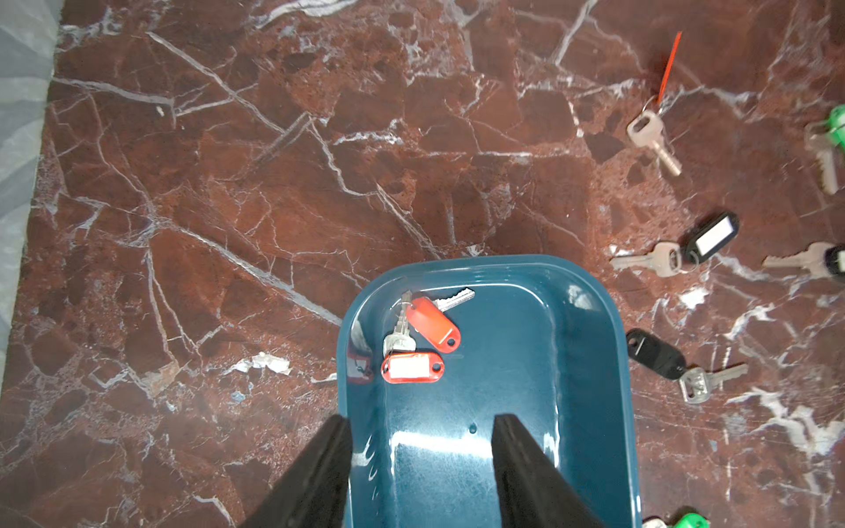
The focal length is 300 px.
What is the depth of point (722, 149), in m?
0.231
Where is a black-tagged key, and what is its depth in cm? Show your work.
Location: (720, 229)
Edges: (685, 257), (737, 218)
Apparent size = √((737 − 685)² + (257 − 218)²) = 65 px
Real size ≈ 4.8 cm
Depth = focal length × real size / apparent size = 300 × 4.8 / 65 = 22.2 cm
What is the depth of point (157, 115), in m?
0.245
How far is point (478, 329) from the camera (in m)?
0.231
